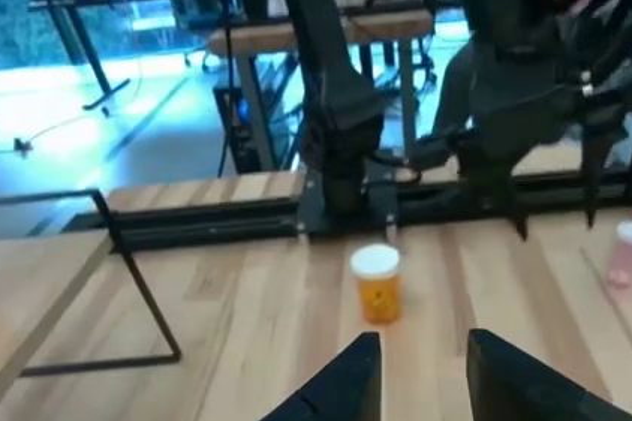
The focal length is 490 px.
Sharing only one half of the picture, left or right, which half would mostly show the pink bottle near 631,228?
A: left B: right
B
Scanning the picture left to right like English text, which would you reach first, the pink bottle near 631,228 or the white round cap near 375,261?
A: the white round cap B: the pink bottle
A
